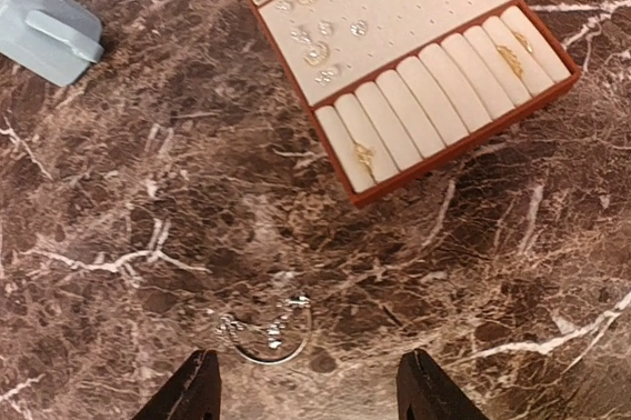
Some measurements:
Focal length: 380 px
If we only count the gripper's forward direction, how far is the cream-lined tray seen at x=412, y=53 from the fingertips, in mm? 156
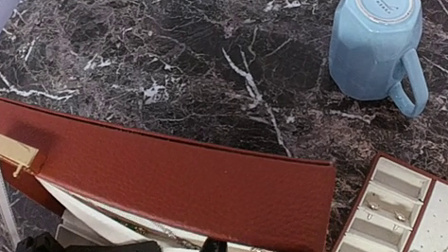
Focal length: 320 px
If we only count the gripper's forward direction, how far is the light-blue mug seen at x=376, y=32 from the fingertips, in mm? 157
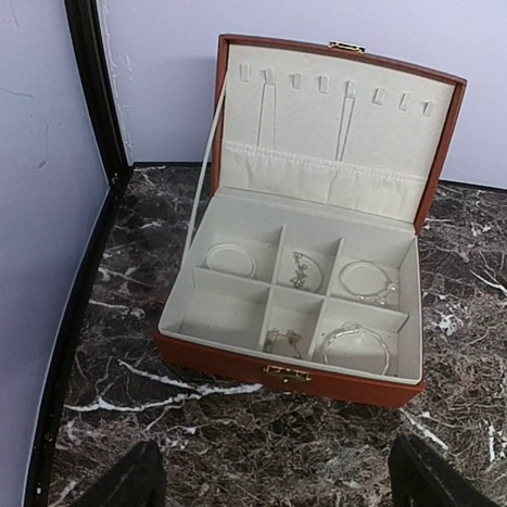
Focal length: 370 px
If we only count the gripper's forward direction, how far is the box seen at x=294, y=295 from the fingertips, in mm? 251
